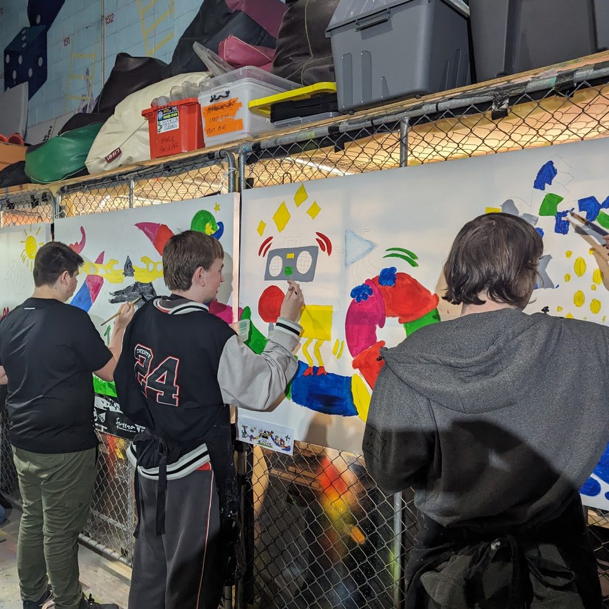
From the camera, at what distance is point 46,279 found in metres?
2.52

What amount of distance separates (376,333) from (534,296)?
55 centimetres

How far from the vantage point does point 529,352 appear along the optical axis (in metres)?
1.10

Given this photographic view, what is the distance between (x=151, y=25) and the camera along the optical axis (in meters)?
4.03

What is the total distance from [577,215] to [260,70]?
1.50 m

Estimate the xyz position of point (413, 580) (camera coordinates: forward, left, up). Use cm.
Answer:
(132, -27, -68)

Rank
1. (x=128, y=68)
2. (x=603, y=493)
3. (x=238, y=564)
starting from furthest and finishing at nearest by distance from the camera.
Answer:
(x=128, y=68) > (x=238, y=564) > (x=603, y=493)

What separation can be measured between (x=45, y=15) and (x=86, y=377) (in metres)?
4.24

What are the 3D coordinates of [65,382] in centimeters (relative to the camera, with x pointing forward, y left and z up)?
(245, 108, -35)

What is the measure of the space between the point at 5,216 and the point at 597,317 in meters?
4.27

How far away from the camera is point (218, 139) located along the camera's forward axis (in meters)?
2.43

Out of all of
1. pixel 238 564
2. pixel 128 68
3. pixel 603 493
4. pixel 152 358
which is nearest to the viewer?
pixel 603 493

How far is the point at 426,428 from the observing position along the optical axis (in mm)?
1232

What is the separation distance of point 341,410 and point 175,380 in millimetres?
601

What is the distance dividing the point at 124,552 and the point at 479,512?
2.58 meters

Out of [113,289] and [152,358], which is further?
[113,289]

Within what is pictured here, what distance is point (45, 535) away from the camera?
8.02ft

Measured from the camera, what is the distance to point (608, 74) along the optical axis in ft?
4.67

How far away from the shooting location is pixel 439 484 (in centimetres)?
125

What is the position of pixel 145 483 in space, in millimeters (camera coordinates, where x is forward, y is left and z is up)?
(2011, 589, -664)

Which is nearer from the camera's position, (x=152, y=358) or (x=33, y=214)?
(x=152, y=358)

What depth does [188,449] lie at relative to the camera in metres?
1.96

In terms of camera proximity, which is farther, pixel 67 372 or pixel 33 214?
pixel 33 214
